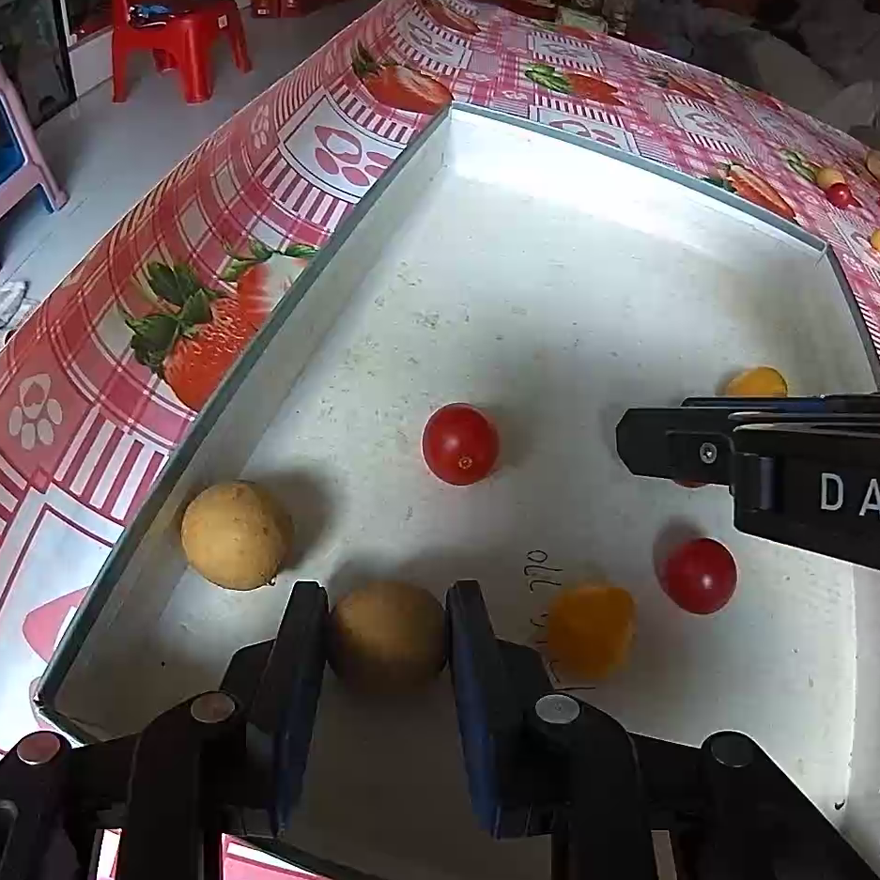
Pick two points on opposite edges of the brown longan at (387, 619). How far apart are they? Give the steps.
Physical span ≈ 2.3 cm
Edge pixels: (387, 579), (387, 692)
Apparent span = 692 - 579 = 113 px
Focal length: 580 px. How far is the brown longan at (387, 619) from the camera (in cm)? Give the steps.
Distance from the camera = focal length × physical span / apparent span = 580 × 2.3 / 113 = 11.8 cm
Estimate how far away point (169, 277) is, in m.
0.17
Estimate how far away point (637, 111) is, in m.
0.38
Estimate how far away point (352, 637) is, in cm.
10.9
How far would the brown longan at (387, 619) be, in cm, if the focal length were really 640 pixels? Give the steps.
Distance from the camera = focal length × physical span / apparent span = 640 × 2.3 / 113 = 13.0 cm
